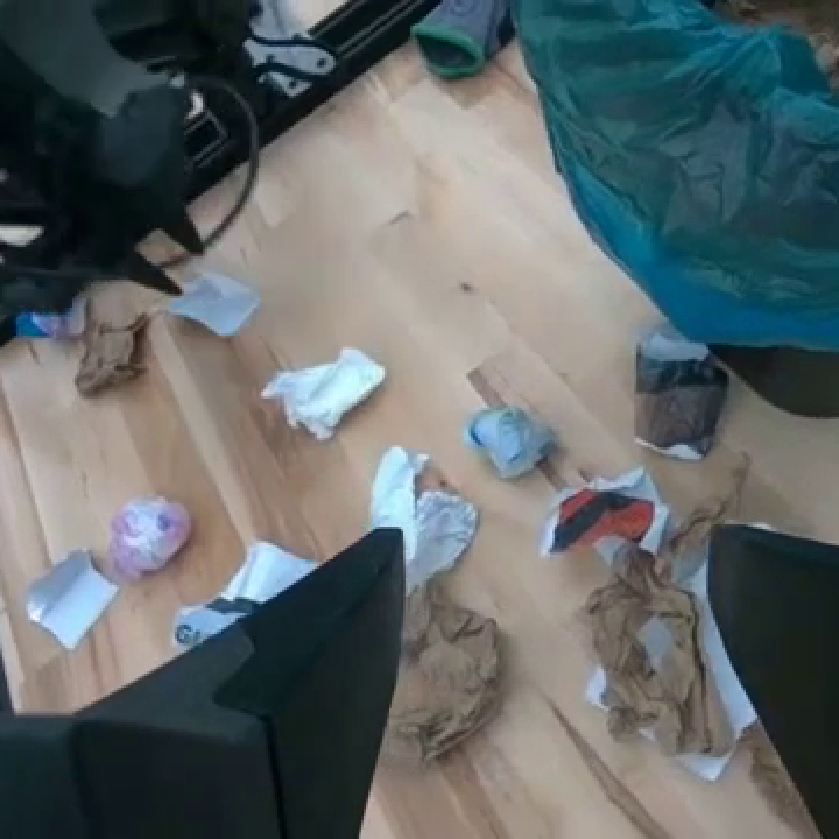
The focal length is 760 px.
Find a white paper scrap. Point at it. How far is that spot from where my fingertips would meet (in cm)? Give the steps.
Where the fingertips would meet: at (558, 555), depth ≈ 10.9 cm
White paper scrap: at (71, 595), depth ≈ 50.1 cm
Forward = object depth - fingertip depth = 50.1 - 10.9 = 39.2 cm
Right of the fingertips ≈ -28.7 cm
Down from the fingertips ≈ 9.4 cm
Distance = sqrt(forward^2 + right^2 + down^2) = sqrt(39.2^2 + (-28.7)^2 + 9.4^2) = 49.5 cm
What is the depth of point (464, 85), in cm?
61.3
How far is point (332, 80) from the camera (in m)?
0.65
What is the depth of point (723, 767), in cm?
34.4
